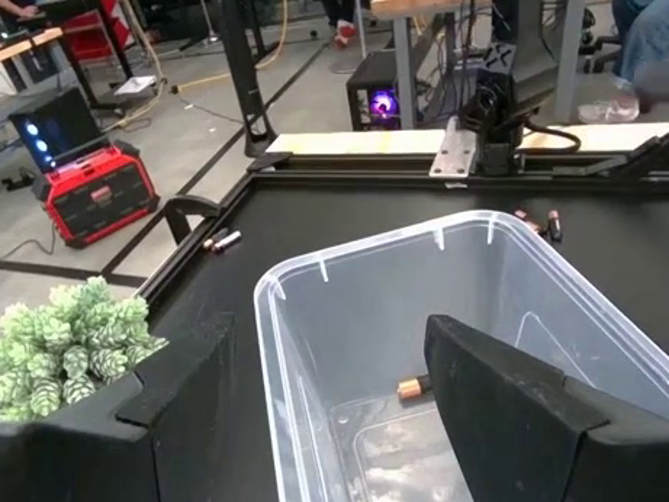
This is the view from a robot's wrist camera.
**Question:** Depth check: is the surface at (520, 29) in front of the surface at (51, 279) from the camera's point of view?
**Answer:** Yes.

**Question:** Compare the surface at (238, 144) with the surface at (405, 93): which one is closer to the camera?
**Answer:** The surface at (405, 93).

**Question:** By how much does the camera's distance to the surface at (2, 97) exceed its distance to the surface at (240, 243)?
**Answer:** 2.48 m.

